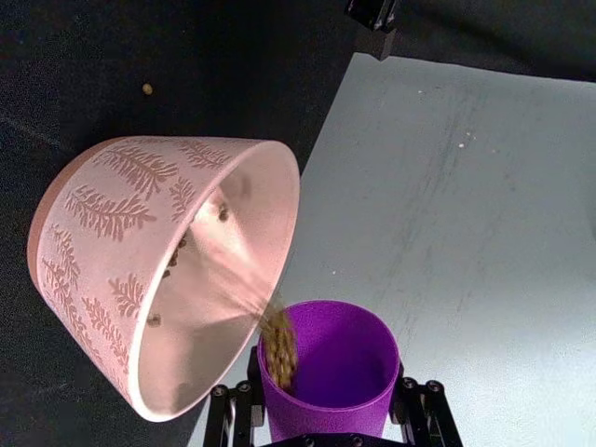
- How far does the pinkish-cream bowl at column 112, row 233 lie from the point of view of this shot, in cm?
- Roughly 13 centimeters
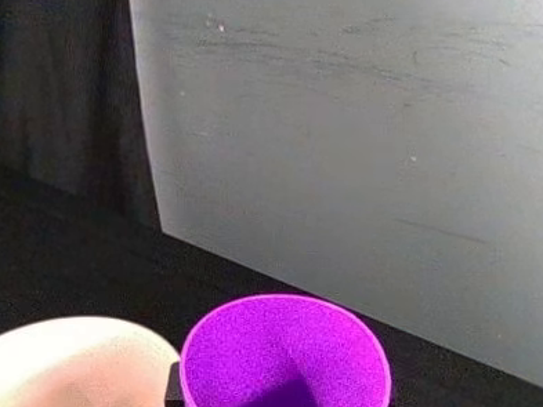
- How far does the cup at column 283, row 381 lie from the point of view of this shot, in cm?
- Roughly 16 centimeters
